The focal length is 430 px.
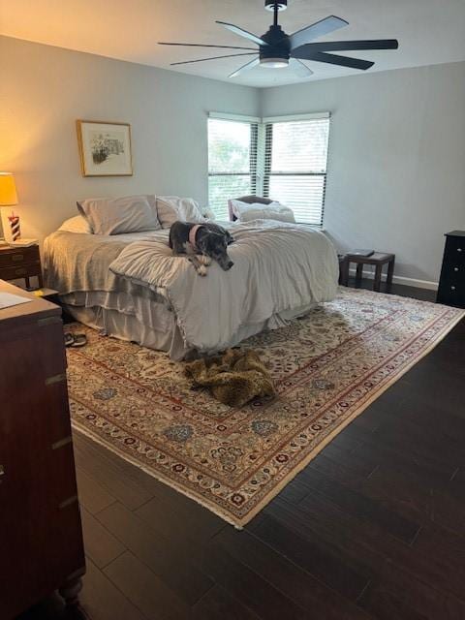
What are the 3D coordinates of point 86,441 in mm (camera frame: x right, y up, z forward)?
(-771, -694, 2275)

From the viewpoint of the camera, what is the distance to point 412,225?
17.3 ft

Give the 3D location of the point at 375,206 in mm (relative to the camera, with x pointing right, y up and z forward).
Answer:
(1841, 1329, 5547)

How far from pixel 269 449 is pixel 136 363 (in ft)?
4.42

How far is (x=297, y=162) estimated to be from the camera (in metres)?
6.27

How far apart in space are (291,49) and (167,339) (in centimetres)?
219

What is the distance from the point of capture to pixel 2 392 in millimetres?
1130

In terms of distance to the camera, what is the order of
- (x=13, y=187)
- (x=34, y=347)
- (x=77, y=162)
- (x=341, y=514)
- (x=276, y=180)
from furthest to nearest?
(x=276, y=180)
(x=77, y=162)
(x=13, y=187)
(x=341, y=514)
(x=34, y=347)

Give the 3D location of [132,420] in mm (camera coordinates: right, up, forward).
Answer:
(-568, -628, 2438)

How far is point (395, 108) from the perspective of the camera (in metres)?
5.12

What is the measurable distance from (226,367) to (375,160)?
388 cm

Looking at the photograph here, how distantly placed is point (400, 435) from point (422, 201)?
3684 mm

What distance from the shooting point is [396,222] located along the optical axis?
5.39m

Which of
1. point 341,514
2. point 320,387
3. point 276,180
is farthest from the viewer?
point 276,180

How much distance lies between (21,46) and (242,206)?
2.77 metres

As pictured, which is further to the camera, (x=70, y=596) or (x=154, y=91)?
(x=154, y=91)

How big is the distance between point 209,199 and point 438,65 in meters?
3.10

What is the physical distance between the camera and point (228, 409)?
2.56 meters

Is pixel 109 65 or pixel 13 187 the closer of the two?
pixel 13 187

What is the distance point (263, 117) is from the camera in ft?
21.2

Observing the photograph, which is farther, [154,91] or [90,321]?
[154,91]

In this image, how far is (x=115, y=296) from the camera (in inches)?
139

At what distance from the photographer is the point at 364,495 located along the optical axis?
75.3 inches
